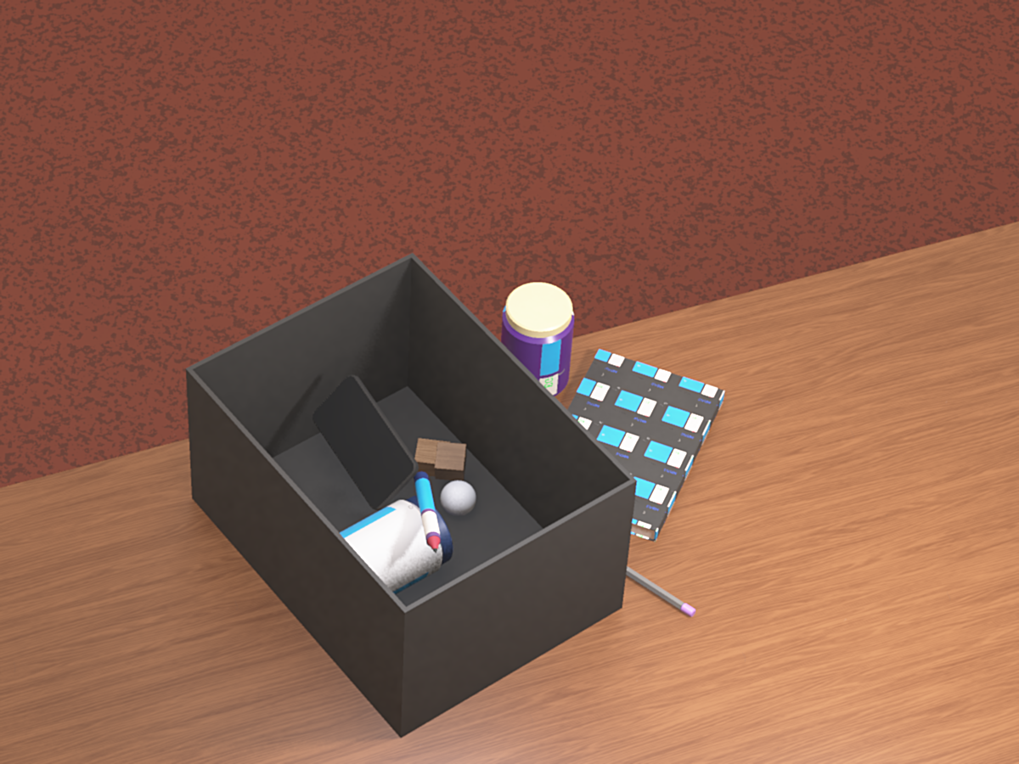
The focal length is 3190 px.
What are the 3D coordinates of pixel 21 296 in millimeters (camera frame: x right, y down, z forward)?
(-704, -123, 4609)

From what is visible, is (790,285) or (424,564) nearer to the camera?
(424,564)

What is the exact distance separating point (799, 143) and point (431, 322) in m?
1.454

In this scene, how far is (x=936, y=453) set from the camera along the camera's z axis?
3673 mm

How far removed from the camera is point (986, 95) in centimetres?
497.9

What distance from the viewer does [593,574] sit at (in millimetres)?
3413

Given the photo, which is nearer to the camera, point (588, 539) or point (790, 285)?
point (588, 539)

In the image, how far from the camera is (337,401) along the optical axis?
11.626 ft

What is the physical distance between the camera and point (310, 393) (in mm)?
3585

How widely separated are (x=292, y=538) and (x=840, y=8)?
202.8cm

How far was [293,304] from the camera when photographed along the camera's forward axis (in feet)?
15.166

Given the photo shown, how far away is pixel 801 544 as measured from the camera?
3576mm

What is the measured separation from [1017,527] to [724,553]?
0.338 m

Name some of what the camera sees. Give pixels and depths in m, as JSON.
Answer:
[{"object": "book", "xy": [647, 429], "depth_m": 3.652}, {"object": "marker", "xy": [427, 510], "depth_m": 3.441}]

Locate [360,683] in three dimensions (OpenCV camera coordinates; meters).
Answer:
(-0.159, 0.322, 3.405)

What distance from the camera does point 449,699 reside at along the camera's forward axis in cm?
339.2

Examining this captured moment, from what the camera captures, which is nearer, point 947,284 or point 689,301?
point 947,284

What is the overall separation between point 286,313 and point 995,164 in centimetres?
112.3
